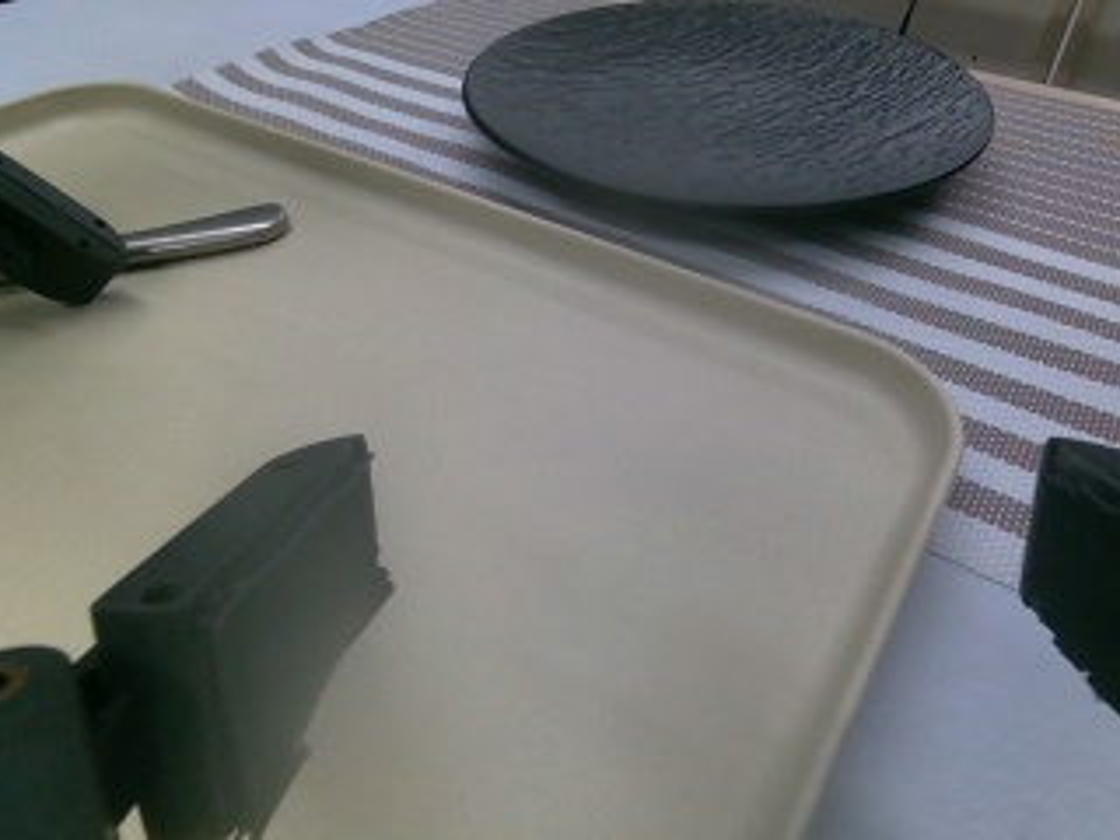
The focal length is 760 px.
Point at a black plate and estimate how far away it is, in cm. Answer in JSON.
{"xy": [708, 106], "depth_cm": 31.8}
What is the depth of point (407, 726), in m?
0.137
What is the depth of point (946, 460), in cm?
17.1
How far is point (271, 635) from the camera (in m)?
0.066
